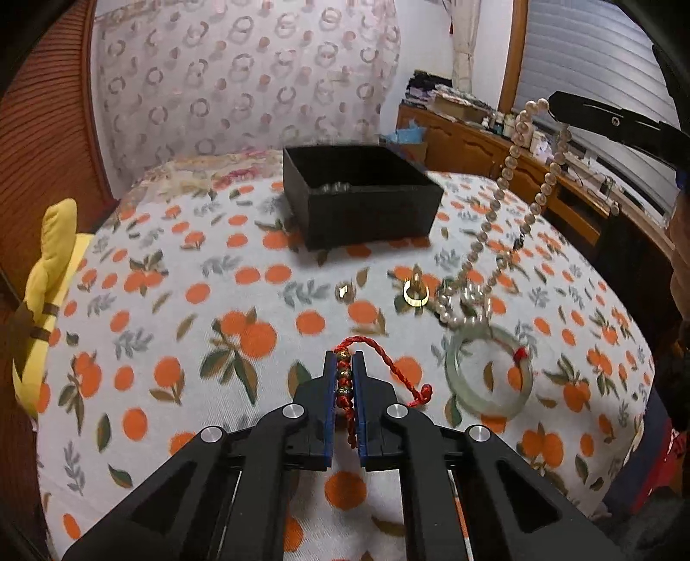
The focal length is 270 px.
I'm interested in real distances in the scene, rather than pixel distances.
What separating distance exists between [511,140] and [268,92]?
1.735 meters

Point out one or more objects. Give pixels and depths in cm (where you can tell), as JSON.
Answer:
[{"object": "gold ring", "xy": [415, 296]}, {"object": "open black box", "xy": [362, 194], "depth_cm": 19.8}, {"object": "pale green jade bangle", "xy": [490, 371]}, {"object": "strand", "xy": [505, 173]}, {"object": "wooden cabinet", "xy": [496, 147], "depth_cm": 119.9}, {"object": "yellow plush toy", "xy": [48, 281]}]

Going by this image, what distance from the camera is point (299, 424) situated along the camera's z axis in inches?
2.90

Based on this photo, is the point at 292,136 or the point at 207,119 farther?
the point at 292,136

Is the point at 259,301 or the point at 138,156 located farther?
the point at 138,156

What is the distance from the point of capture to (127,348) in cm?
14.1

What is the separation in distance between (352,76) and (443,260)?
2103mm

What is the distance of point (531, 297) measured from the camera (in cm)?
21.8

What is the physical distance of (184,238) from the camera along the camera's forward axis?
0.226 m

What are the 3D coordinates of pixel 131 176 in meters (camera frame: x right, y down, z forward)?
(-1.662, -0.915, 1.416)

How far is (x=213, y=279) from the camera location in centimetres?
19.3

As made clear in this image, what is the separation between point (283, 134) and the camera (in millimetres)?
1762

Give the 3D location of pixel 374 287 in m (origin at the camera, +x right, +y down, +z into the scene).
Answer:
(0.023, -0.005, 0.204)

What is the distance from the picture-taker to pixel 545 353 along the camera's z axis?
17.2cm

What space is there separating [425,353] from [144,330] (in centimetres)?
20.2

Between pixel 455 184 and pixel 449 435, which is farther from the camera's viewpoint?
pixel 455 184

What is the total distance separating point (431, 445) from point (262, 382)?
0.109 m

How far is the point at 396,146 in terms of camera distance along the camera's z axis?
1.446 metres
